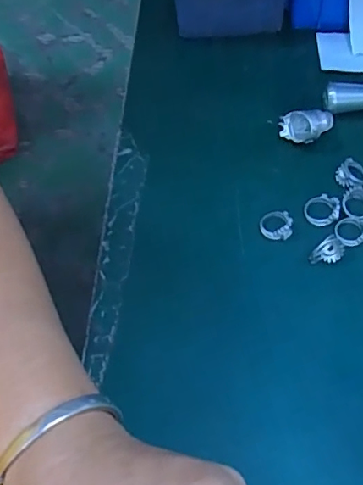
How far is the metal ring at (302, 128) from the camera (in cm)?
36.7
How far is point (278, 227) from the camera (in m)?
0.331
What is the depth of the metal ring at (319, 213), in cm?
33.9
